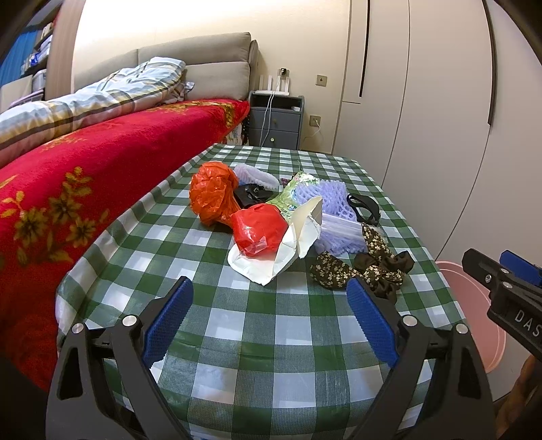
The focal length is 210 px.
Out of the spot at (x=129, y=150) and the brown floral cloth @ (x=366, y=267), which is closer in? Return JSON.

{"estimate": "brown floral cloth @ (x=366, y=267)"}

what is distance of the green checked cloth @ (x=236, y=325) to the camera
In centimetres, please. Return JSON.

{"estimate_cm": 16.7}

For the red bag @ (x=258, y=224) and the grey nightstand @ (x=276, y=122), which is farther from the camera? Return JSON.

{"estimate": "grey nightstand"}

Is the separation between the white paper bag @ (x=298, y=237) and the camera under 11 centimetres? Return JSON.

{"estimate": false}

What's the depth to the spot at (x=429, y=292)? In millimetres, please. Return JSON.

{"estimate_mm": 203}

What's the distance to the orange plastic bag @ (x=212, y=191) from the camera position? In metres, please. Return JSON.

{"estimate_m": 0.256}

